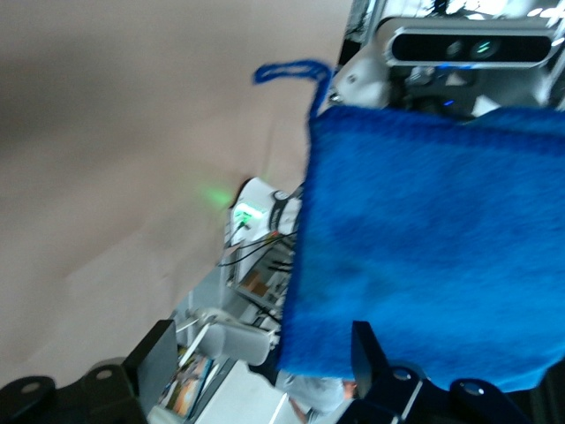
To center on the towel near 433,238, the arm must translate right.
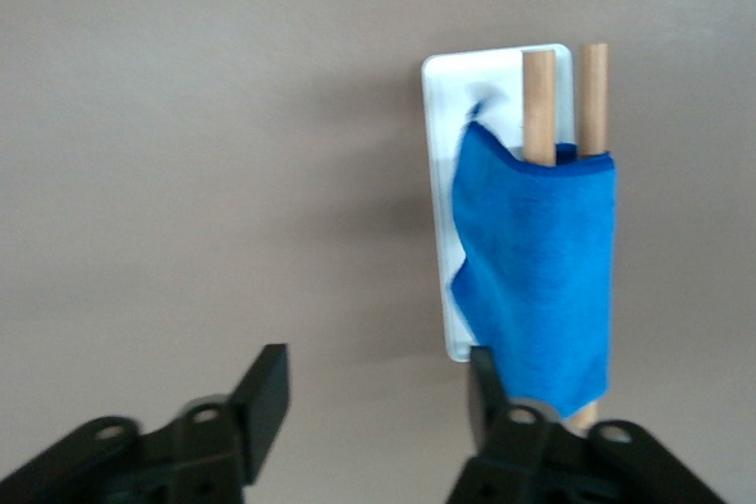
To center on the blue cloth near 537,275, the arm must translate right.
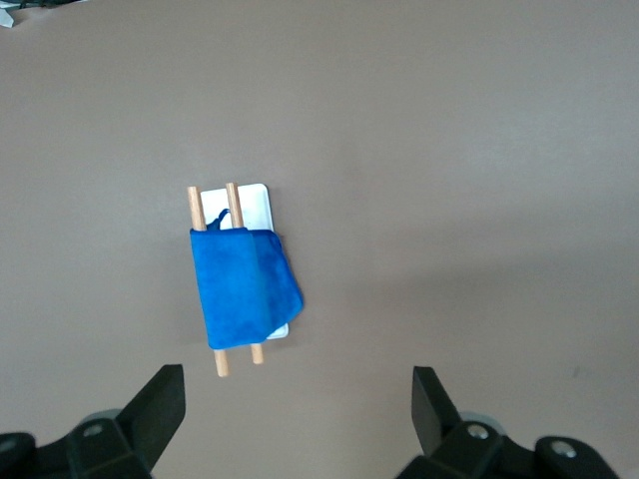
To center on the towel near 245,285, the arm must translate left.
